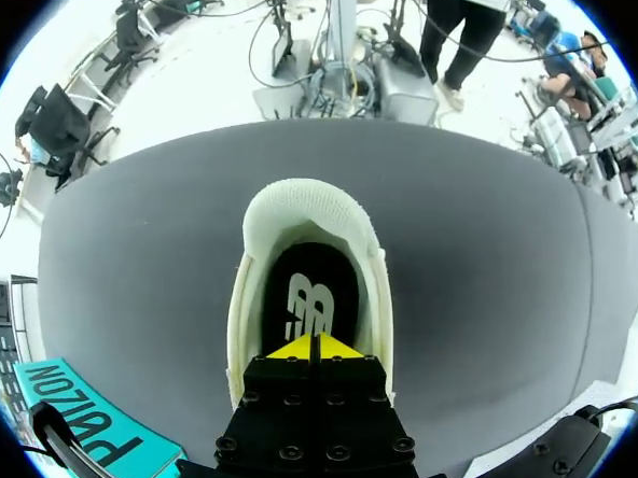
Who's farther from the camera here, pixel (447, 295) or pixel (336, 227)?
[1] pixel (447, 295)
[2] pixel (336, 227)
1
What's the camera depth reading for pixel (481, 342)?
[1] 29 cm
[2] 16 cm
2
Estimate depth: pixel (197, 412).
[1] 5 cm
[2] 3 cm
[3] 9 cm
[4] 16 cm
4
